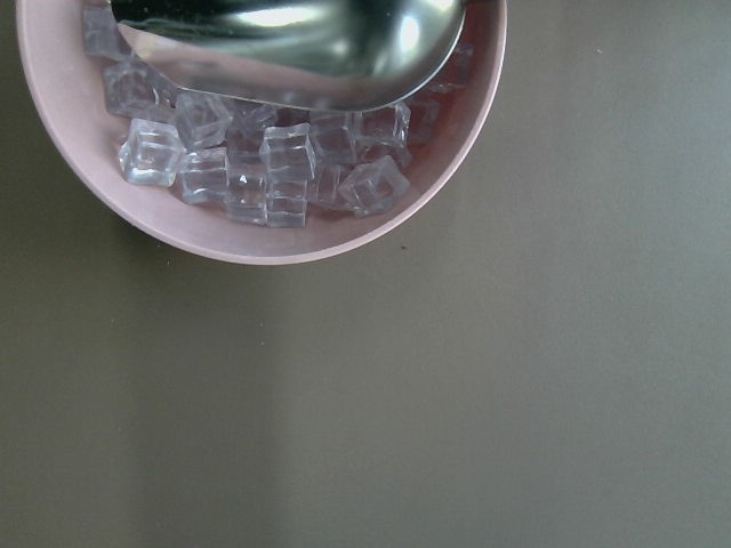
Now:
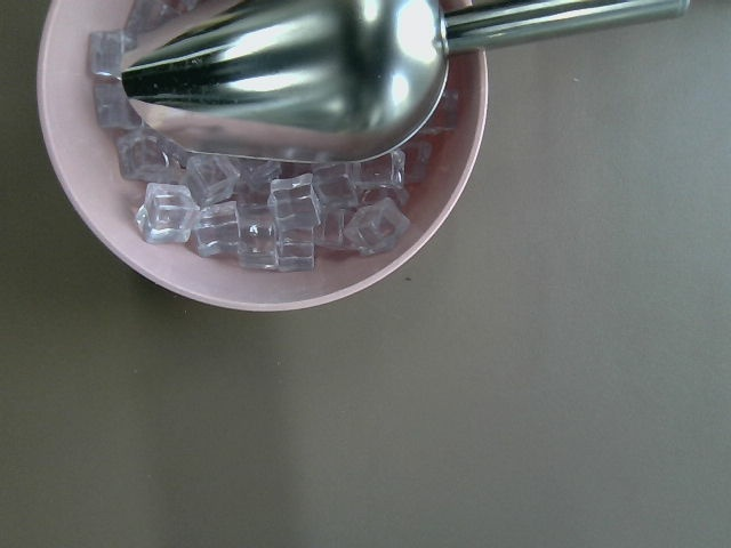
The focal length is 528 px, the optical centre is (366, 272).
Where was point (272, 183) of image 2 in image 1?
[266, 130]
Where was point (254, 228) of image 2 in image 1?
[243, 178]
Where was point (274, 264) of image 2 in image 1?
[263, 218]
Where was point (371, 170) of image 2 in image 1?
[373, 125]
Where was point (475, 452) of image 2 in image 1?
[457, 431]
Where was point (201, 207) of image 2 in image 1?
[189, 149]
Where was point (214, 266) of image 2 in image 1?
[198, 214]
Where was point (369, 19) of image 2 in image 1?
out of view
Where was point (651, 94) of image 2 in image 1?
[677, 72]
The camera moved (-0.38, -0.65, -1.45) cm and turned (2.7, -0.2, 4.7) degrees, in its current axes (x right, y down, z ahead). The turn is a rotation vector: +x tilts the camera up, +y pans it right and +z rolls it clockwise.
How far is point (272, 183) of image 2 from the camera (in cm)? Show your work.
Same point in image 1: (266, 130)
Lens distortion: small
Without the rotation = (266, 130) rotated by (-2.7, 0.2, -4.7) degrees = (259, 165)
Parallax in y = 165 - 183 = -18 px
Pixels from centre = 165 - 272 = -107 px
Depth = (focal length * move down - pixels from centre * move ahead) / parallax = (528 * (-0.65) - (-107) * (-1.45)) / (-18) = (-343.2 - 155.15) / (-18) = -498.35 / (-18) = 27.7 cm
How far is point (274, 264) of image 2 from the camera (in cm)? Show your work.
Same point in image 1: (263, 218)
Lens distortion: small
Without the rotation = (263, 218) rotated by (-2.7, 0.2, -4.7) degrees = (262, 252)
Parallax in x = 262 - 274 = -12 px
Pixels from centre = 262 - 366 = -104 px
Depth = (focal length * move right - pixels from centre * move ahead) / parallax = (528 * (-0.38) - (-104) * (-1.45)) / (-12) = (-200.64 - 150.8) / (-12) = -351.44 / (-12) = 29.3 cm
